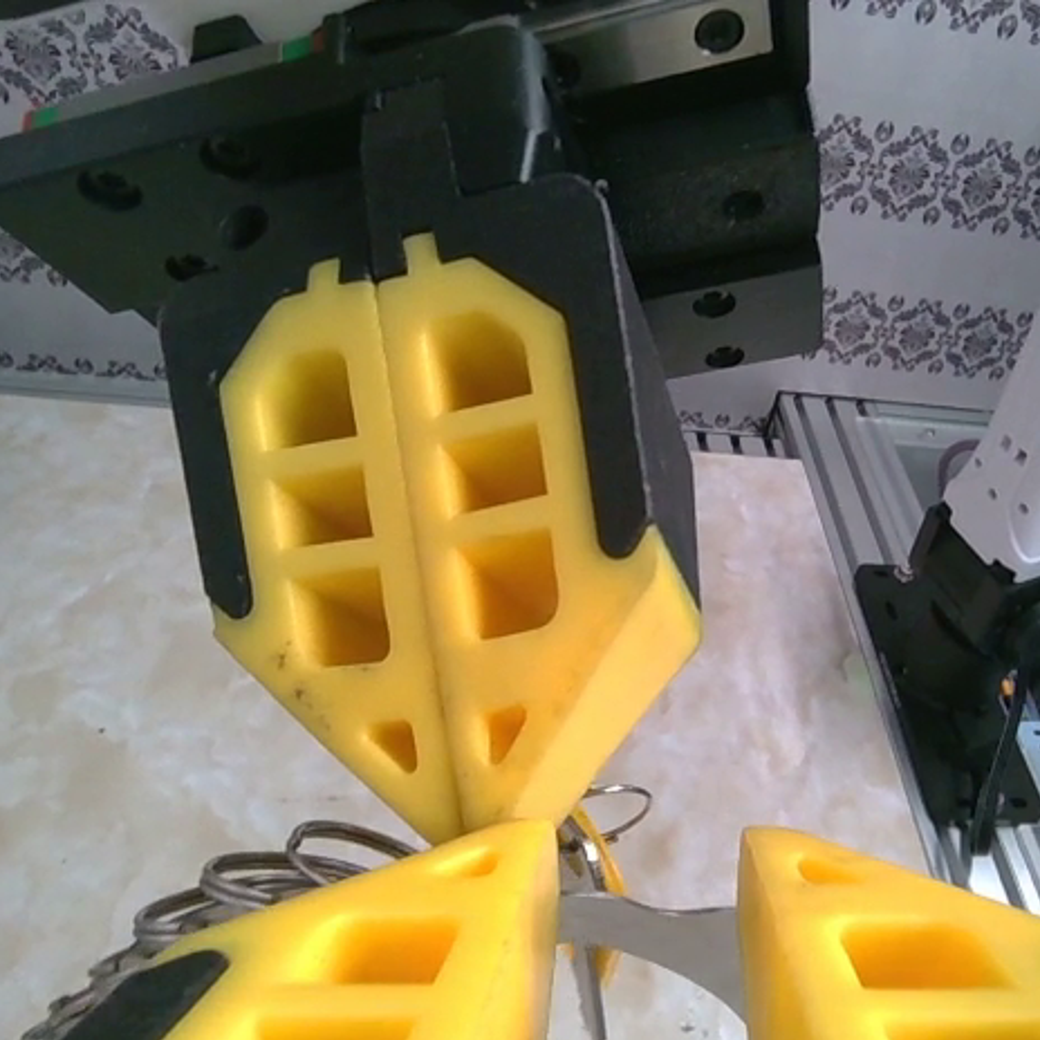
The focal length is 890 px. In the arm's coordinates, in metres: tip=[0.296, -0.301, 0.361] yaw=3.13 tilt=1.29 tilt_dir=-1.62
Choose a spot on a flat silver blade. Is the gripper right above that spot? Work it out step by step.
Flat silver blade: pixel (655, 933)
Going straight down, the gripper lands: below the picture
Offset right in the picture ≈ 0.005 m
Offset up in the picture ≈ 0.005 m
Picture right, in the arm's axes = (cos(yaw), sin(yaw)) = (cos(3.13), sin(3.13)) = (-1.000, 0.012)
Picture up, in the arm's axes = (-sin(yaw), cos(yaw)) = (-0.012, -1.000)
Move = offset right · picture right + offset up · picture up = 0.005 · (-1.000, 0.012) + 0.005 · (-0.012, -1.000) = (-0.005, -0.005) m
Target = tip + move = (0.296, -0.301) + (-0.005, -0.005) = (0.291, -0.306) m
Length of the move = √((-0.005)² + (-0.005)²) = 0.007 m
Lined up (within 0.02 m)? 0.007 < 0.02, so yes
